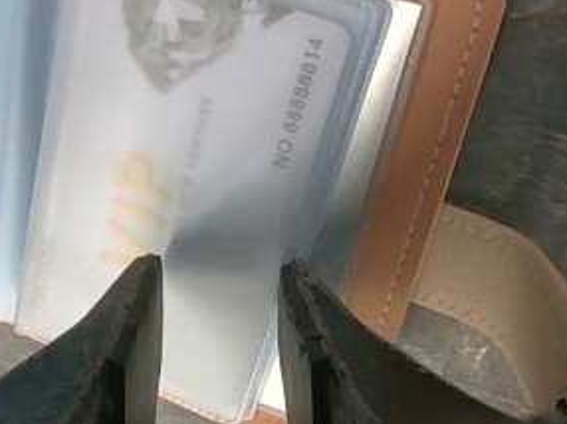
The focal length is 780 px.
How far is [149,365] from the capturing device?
120 millimetres

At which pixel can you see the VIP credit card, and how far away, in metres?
[193, 153], 0.147 metres

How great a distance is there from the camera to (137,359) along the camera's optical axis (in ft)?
0.34

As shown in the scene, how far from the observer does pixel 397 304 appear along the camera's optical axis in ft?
0.50

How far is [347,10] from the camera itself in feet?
0.42

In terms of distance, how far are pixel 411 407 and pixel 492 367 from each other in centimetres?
7.9

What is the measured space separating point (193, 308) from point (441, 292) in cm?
5.0

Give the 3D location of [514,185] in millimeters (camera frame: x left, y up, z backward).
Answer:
(-41, 5, -141)

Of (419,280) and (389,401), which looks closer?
(389,401)

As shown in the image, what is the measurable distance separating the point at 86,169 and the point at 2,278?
38 mm

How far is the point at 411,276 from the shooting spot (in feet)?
0.49

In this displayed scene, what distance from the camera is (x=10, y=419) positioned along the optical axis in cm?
7.5

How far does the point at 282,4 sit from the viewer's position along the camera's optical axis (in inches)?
5.18

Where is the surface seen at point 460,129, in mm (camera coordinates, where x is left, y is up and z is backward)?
(-30, 14, -135)

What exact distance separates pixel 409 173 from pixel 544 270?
2.9 cm

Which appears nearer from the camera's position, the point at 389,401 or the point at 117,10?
the point at 389,401

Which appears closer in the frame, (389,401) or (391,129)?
(389,401)

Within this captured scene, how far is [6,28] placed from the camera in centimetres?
14.7
